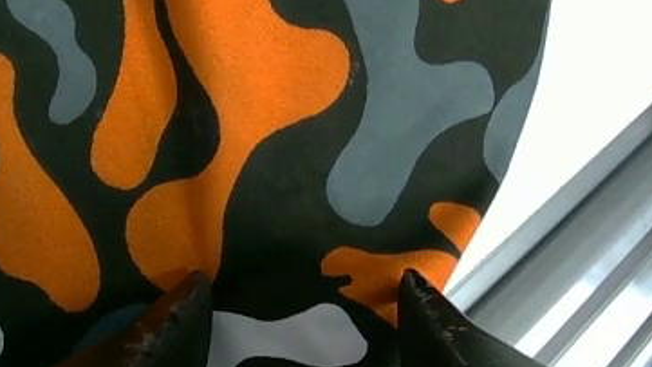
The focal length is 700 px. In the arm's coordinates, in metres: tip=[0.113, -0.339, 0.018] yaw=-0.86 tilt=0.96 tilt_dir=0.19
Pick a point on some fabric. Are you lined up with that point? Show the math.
Fabric: pixel (80, 37)
Spot straight below the gripper: (279, 285)
Gap right in the image ≈ -0.041 m
Gap up in the image ≈ 0.050 m
Image right, in the arm's axes = (cos(yaw), sin(yaw)) = (cos(-0.86), sin(-0.86)) = (0.652, -0.758)
Image up, in the arm's axes = (-sin(yaw), cos(yaw)) = (0.758, 0.652)
Move = gap right × image right + gap up × image up = -0.041 × (0.652, -0.758) + 0.050 × (0.758, 0.652) = (0.011, 0.064) m
Goal = tip + move = (0.113, -0.339) + (0.011, 0.064) = (0.124, -0.275) m
Distance to move = √(0.011² + 0.064²) = 0.065 m
Lined up (within 0.02 m)? 0.065 ≥ 0.02, so no
